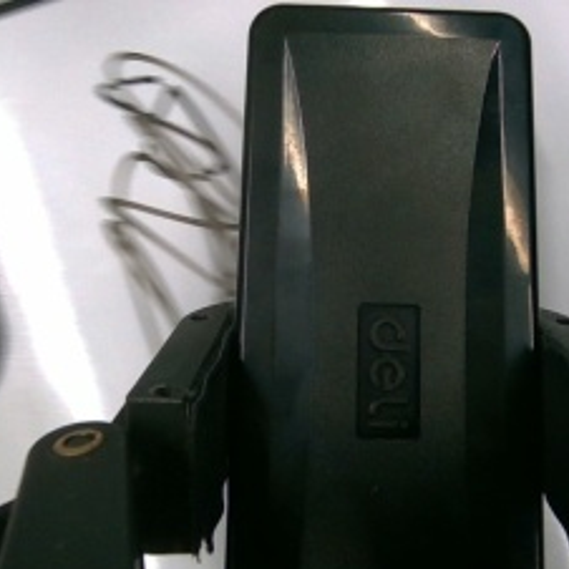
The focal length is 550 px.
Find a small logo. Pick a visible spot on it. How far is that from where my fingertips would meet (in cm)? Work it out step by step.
Where the fingertips would meet: at (362, 333), depth ≈ 11.2 cm
Small logo: at (388, 321), depth ≈ 7.7 cm
Forward = object depth - fingertip depth = 7.7 - 11.2 = -3.5 cm
Right of the fingertips ≈ 0.1 cm
Down from the fingertips ≈ -0.4 cm
Total distance = √(forward² + right² + down²) = √((-3.5)² + 0.1² + (-0.4)²) = 3.5 cm
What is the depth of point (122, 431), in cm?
6.0
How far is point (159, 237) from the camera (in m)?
0.116
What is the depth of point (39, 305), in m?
0.113
